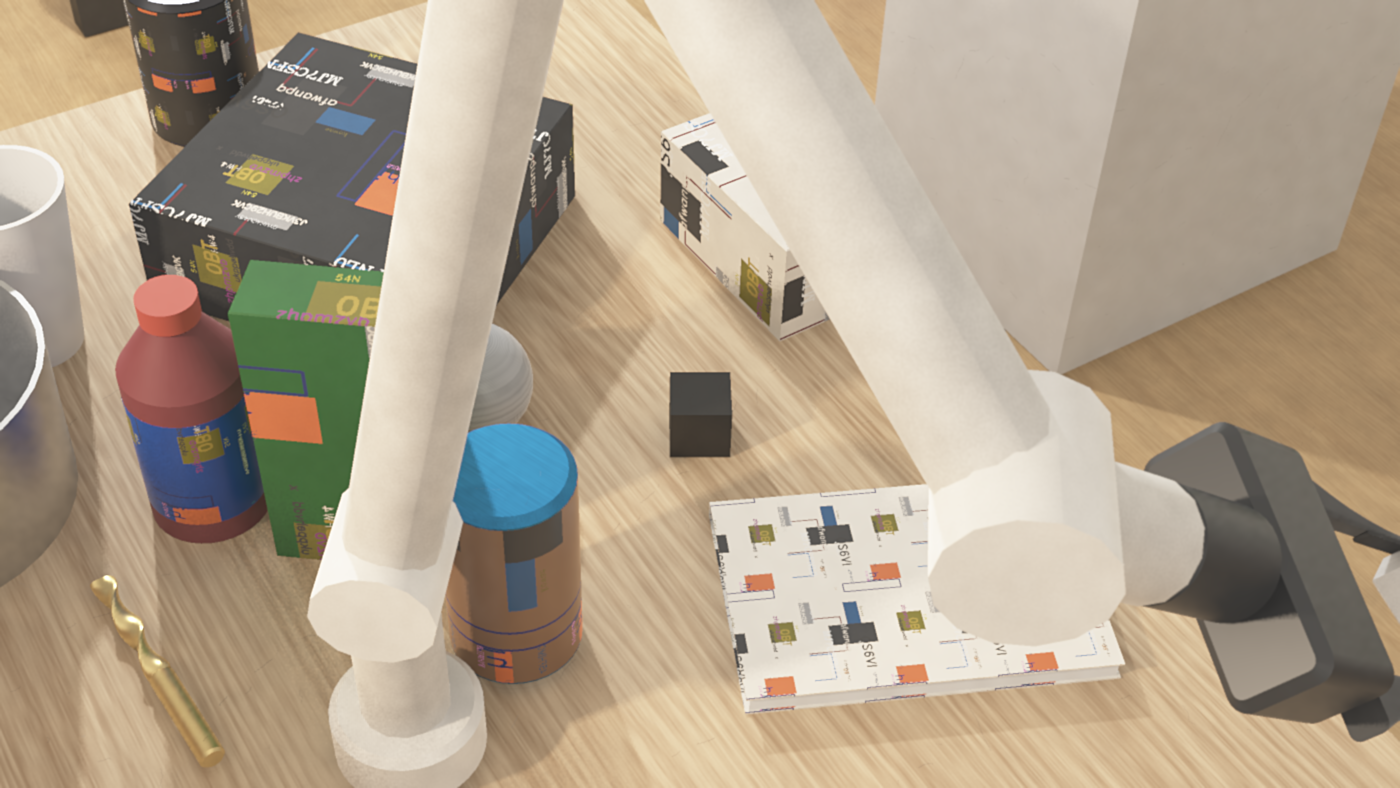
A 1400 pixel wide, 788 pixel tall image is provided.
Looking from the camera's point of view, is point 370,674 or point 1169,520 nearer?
point 1169,520

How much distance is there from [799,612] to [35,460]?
0.390 meters

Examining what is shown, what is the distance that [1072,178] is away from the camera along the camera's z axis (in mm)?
2231

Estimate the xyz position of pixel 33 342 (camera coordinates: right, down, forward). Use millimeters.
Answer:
(-348, -27, 986)

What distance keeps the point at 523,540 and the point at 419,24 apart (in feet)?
1.944

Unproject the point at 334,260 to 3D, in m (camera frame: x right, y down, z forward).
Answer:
(-0.201, -0.073, 1.035)

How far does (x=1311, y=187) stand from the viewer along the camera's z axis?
8.082ft

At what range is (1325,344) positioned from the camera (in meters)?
2.474

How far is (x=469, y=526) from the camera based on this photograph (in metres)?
0.843

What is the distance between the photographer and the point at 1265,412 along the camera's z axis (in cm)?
238.1

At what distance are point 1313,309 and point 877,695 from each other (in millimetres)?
1781

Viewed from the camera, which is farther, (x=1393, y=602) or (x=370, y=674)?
(x=370, y=674)

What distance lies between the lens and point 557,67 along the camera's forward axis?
1295mm

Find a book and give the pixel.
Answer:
(862, 608)

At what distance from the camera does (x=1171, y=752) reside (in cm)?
90.6

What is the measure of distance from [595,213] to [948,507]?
27.03 inches

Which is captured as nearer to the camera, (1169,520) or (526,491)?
(1169,520)

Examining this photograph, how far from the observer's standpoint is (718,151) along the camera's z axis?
1.117 meters
